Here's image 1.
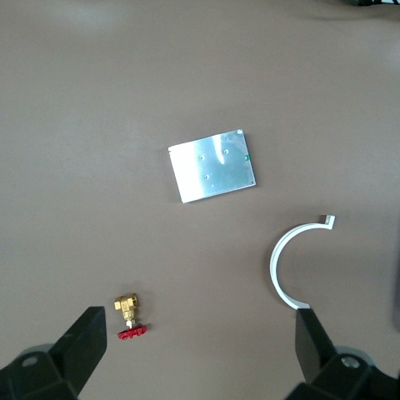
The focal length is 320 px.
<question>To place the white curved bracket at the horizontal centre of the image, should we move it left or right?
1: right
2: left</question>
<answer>2</answer>
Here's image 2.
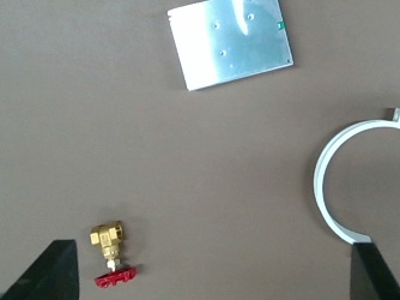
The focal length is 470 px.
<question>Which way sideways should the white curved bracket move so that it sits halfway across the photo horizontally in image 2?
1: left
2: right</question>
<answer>1</answer>
